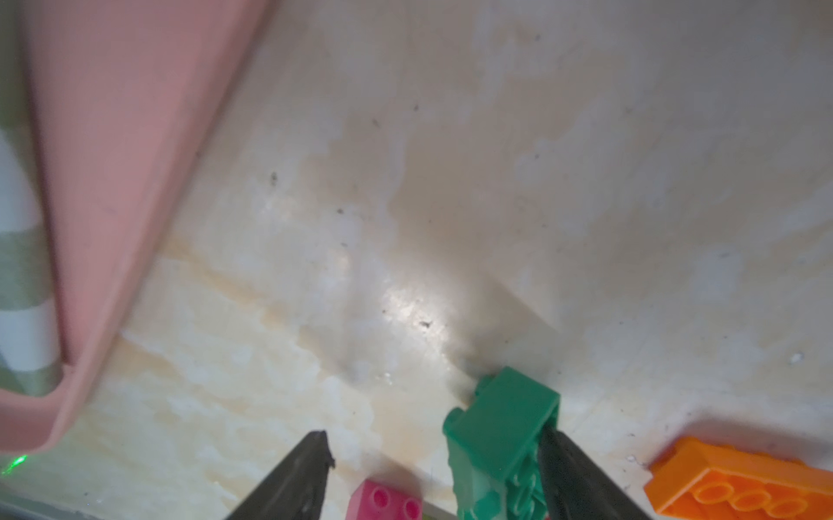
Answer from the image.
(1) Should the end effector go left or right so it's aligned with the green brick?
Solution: Right.
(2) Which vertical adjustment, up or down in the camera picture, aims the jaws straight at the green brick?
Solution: Up.
